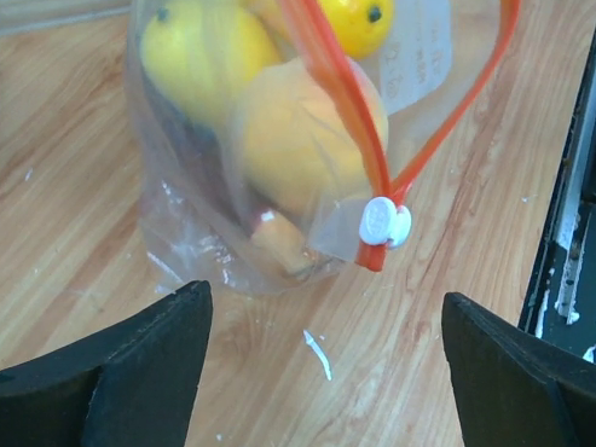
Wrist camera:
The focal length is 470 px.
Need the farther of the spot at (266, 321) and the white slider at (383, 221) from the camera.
The spot at (266, 321).
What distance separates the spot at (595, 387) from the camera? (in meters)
~0.071 meters.
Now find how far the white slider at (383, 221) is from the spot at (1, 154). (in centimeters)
~32.5 centimeters.
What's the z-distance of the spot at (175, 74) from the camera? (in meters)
~0.234 meters.
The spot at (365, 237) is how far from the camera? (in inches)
~6.1 inches.
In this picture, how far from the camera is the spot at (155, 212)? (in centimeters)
~33.7 centimeters.
